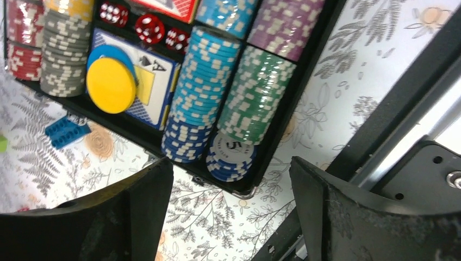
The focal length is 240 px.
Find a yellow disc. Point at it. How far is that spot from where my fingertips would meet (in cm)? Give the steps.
Where the fingertips would meet: pixel (231, 162), depth ≈ 14.9 cm
Yellow disc: pixel (111, 85), depth ≈ 21.0 cm
Forward = object depth - fingertip depth = 21.0 - 14.9 = 6.1 cm
Right of the fingertips ≈ -10.8 cm
Down from the fingertips ≈ -6.1 cm
Straight-line distance = √(forward² + right² + down²) = √(6.1² + (-10.8)² + (-6.1)²) = 13.8 cm
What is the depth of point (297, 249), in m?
0.258
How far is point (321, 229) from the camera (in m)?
0.096
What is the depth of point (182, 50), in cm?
19.8
